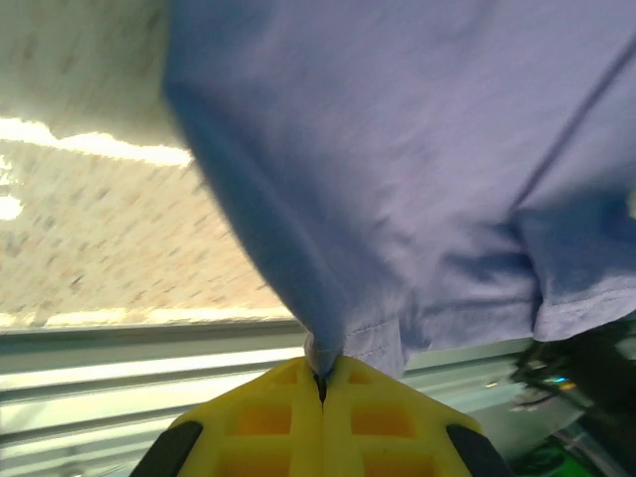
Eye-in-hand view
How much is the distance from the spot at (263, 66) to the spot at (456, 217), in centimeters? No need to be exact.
13 cm
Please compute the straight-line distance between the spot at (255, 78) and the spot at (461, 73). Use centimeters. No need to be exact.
About 8 cm, straight-line.
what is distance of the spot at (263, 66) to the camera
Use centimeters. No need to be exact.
Depth: 12 cm.
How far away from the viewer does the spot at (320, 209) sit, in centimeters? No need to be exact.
Approximately 15 cm.
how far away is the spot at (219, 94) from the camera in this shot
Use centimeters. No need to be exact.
Its depth is about 12 cm.
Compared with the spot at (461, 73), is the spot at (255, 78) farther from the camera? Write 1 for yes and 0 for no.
0
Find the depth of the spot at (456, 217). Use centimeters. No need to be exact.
The camera is 20 cm from the spot at (456, 217).
